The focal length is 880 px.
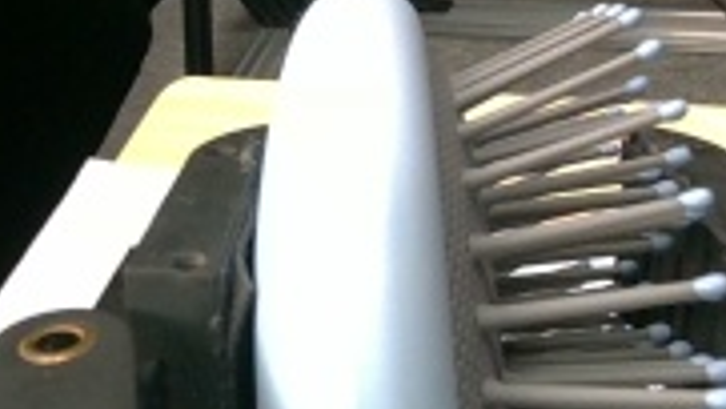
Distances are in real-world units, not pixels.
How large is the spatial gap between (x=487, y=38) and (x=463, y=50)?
0.150 feet

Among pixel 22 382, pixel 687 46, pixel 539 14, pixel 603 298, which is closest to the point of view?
pixel 22 382

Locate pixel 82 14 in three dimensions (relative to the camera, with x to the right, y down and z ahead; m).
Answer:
(-0.487, -0.332, 1.501)

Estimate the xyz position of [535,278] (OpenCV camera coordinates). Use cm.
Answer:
(1.8, 0.8, 9.0)

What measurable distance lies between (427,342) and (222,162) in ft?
0.114

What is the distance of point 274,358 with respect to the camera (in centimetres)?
7.2

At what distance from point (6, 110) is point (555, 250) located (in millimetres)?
1427

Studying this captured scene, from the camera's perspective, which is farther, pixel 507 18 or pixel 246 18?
pixel 246 18

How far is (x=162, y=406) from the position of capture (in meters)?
0.075

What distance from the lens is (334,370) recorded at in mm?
69

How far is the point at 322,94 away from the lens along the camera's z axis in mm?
81

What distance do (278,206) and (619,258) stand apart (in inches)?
1.44

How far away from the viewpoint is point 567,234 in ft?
0.286

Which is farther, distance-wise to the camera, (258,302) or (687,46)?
(687,46)

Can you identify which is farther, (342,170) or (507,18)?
(507,18)

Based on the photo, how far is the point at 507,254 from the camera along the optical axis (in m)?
0.089

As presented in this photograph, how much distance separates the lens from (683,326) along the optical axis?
8.4cm

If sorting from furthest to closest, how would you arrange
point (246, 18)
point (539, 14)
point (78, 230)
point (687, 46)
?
point (246, 18) > point (539, 14) > point (687, 46) > point (78, 230)

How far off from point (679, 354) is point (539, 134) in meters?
0.027

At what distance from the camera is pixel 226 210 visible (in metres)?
0.084

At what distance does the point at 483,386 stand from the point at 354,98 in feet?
0.096

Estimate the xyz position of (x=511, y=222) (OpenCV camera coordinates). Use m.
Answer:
(0.016, 0.002, 0.094)

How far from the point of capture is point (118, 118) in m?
1.741
